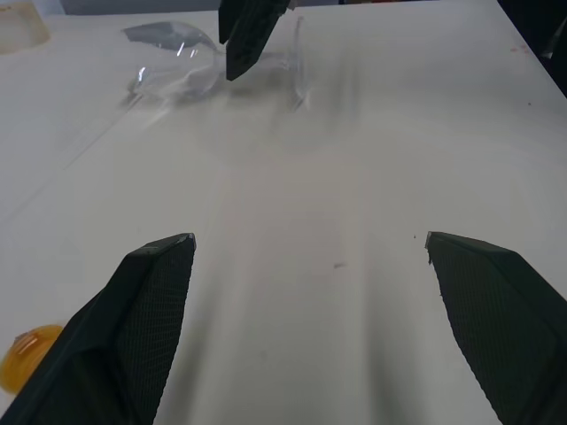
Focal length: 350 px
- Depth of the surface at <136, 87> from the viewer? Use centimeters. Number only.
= 37.0
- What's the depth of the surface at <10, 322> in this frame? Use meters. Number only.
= 0.179
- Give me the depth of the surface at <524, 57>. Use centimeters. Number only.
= 35.8
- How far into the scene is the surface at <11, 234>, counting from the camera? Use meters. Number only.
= 0.229
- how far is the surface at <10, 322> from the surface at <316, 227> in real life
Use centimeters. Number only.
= 17.2
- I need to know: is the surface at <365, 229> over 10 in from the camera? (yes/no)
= No
